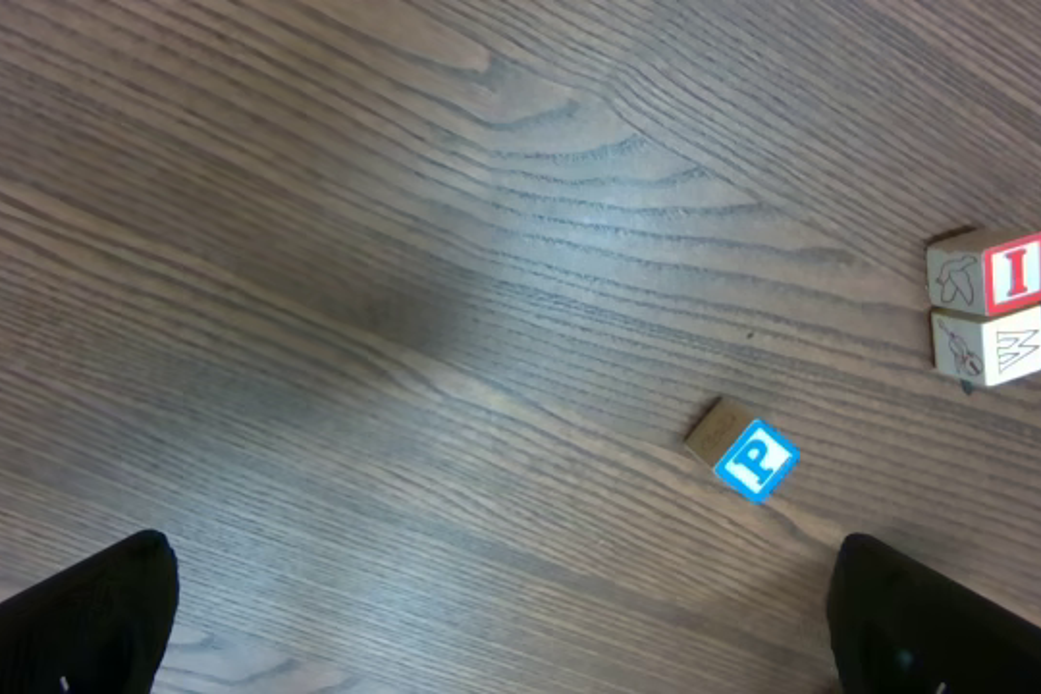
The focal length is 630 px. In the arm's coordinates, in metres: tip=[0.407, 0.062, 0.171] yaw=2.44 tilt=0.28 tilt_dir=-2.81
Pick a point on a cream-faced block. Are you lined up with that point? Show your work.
Cream-faced block: at (986, 347)
Spot straight below the gripper: (431, 337)
Error right in the picture ≈ 0.242 m
Error up in the picture ≈ -0.003 m
Picture right, in the arm's axes = (cos(yaw), sin(yaw)) = (cos(2.44), sin(2.44)) = (-0.764, 0.645)
Picture up, in the arm's axes = (-sin(yaw), cos(yaw)) = (-0.645, -0.764)
Move = error right × picture right + error up × picture up = 0.242 × (-0.764, 0.645) + (-0.003) × (-0.645, -0.764) = (-0.183, 0.158) m
New position = tip + move = (0.407, 0.062) + (-0.183, 0.158) = (0.224, 0.220) m
Length of the move = √((-0.183)² + 0.158²) = 0.242 m
Lined up (within 0.02 m)? 0.242 ≥ 0.02, so no
